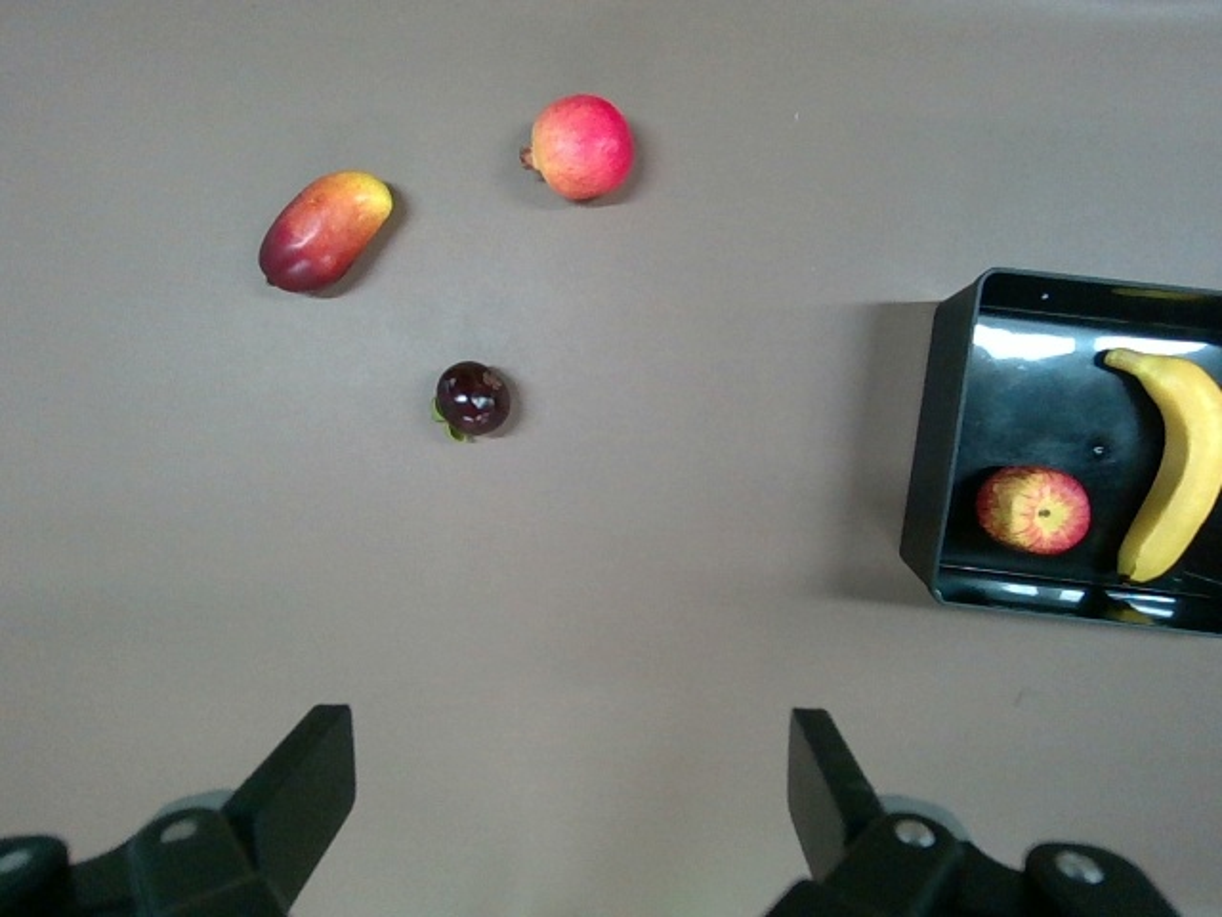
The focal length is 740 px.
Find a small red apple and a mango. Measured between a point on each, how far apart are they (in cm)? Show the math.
Small red apple: pixel (1033, 507), depth ~ 55.7 cm
Mango: pixel (319, 234), depth ~ 57.8 cm
Gap across the image ~ 58.9 cm
Depth gap = 57.8 - 55.7 = 2.1 cm
Straight-line distance = sqrt(gap across the image**2 + depth gap**2) = sqrt(58.9**2 + 2.1**2) = 58.9 cm
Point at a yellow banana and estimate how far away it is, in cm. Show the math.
Position in the image: (1180, 497)
Opposite edges: (1161, 357), (1175, 563)
Span in the image = sqrt((1175 - 1161)**2 + (563 - 357)**2) = 206 px
Actual span ~ 16.3 cm
Distance from the camera = focal length * actual span / span in the image = 740 * 16.3 / 206 = 58.6 cm
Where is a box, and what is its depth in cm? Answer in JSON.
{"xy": [1020, 390], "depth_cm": 61.3}
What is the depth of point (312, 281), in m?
0.597
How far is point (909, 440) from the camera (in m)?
0.622
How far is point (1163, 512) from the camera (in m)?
0.577
